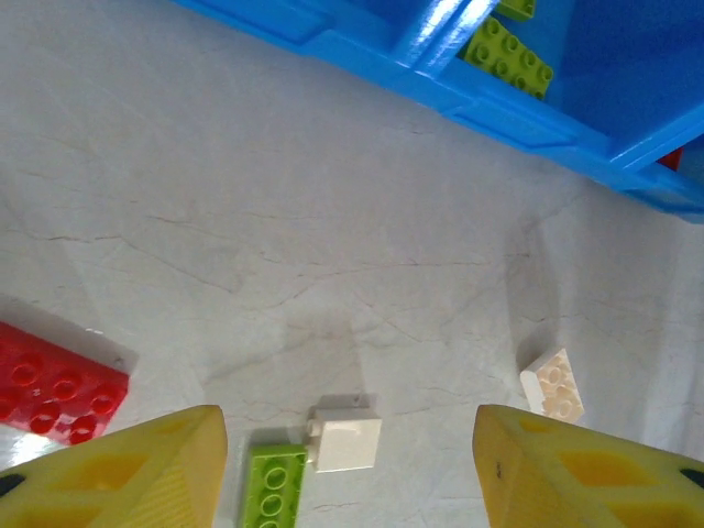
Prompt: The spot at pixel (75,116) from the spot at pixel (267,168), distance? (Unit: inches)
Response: 3.5 in

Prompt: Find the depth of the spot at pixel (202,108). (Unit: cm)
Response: 20.9 cm

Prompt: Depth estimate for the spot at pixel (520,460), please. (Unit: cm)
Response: 7.1 cm

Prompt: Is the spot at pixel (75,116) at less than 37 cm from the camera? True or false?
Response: true

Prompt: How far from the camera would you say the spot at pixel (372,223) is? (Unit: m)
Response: 0.256 m

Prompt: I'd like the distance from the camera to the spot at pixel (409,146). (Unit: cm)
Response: 25.9 cm

